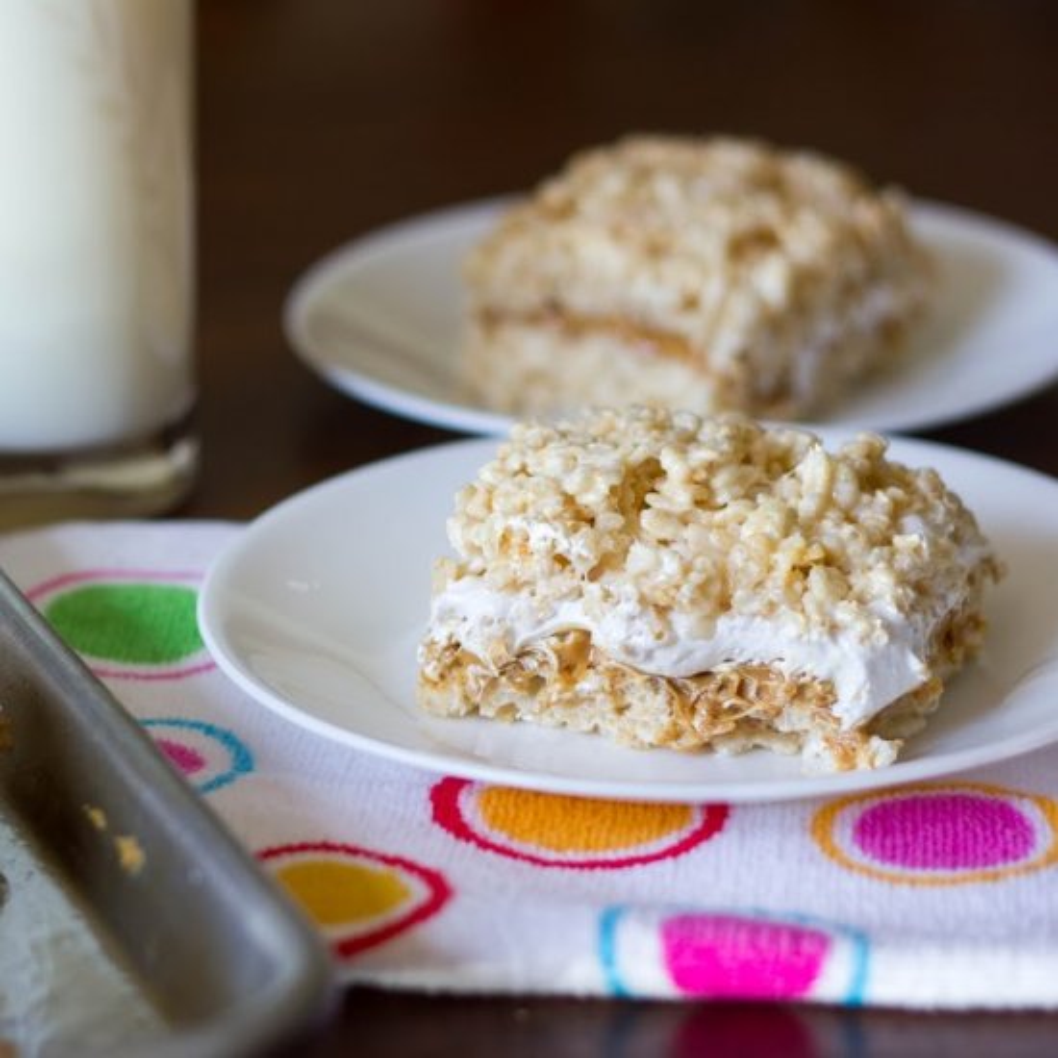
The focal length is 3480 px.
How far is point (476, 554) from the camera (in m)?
0.509
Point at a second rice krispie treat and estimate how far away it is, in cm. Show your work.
Position in the image: (706, 587)
Opposite edges: (435, 576), (978, 599)
Apparent span = √((978 − 435)² + (599 − 576)²) = 543 px
Physical span ≈ 7.8 cm
Depth = focal length × physical span ÷ apparent span = 3480 × 7.8 ÷ 543 = 50.0 cm
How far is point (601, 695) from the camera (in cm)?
50.2
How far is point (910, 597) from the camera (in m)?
0.494
